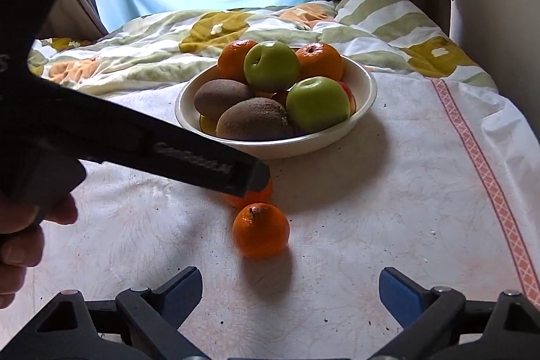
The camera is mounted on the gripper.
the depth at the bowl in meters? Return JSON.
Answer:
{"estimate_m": 0.315}
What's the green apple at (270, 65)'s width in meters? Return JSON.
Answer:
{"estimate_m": 0.054}
